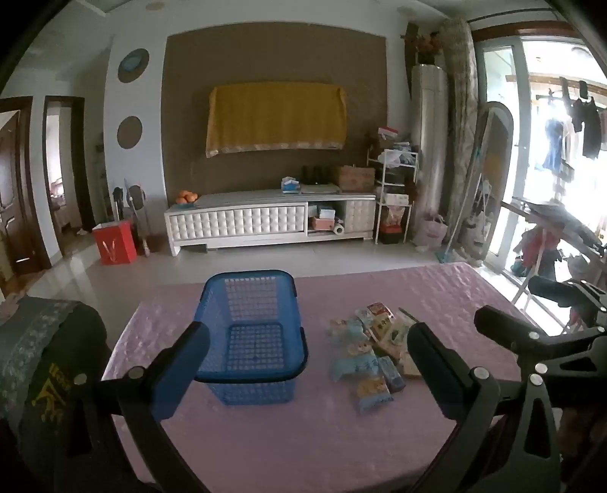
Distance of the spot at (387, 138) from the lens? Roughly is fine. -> Around 175 centimeters
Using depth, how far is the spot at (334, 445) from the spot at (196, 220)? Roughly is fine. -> Around 170 centimeters
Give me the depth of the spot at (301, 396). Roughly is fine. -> Around 35 centimeters
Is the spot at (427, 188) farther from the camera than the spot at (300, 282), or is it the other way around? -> The spot at (427, 188)
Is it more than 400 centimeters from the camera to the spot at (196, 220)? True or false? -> False
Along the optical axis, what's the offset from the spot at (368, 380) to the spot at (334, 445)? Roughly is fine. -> Around -9 centimeters
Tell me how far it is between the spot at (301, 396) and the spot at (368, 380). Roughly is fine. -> Around 12 centimeters
